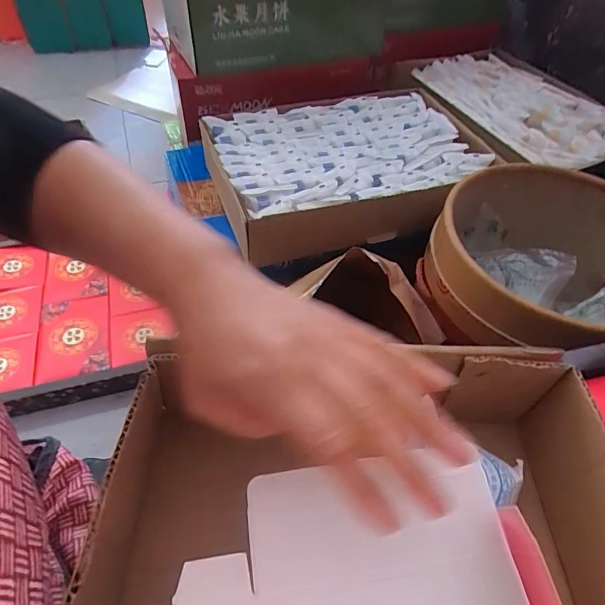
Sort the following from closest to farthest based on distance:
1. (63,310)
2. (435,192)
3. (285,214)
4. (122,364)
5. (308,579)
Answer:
(308,579) < (285,214) < (435,192) < (122,364) < (63,310)

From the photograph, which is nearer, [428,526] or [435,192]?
[428,526]

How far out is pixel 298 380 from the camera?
182mm

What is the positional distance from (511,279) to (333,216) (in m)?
0.284

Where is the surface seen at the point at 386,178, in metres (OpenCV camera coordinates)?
(0.135, -0.201, 0.685)

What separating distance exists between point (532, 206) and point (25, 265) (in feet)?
3.291

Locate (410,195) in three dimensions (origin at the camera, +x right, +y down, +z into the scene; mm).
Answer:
(168, -167, 662)

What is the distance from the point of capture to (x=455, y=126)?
2.602 ft

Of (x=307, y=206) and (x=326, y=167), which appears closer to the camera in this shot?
(x=307, y=206)

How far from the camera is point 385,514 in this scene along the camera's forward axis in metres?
0.173

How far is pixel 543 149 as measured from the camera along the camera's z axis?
2.486 ft

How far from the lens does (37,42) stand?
2239mm

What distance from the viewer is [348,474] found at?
0.172m

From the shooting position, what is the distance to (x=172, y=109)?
1.552 metres

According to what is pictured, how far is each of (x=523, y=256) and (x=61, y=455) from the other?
0.648 metres

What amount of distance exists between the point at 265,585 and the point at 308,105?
0.813 meters

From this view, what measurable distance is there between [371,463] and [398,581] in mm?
85

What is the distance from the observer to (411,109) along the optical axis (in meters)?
0.836

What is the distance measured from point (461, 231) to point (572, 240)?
0.205 metres

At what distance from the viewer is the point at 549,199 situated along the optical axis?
66.9 centimetres

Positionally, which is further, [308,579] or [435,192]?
[435,192]

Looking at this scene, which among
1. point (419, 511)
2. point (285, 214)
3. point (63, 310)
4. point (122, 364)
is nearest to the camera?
point (419, 511)

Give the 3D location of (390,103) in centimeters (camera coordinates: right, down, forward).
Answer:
(17.9, -40.3, 86.0)
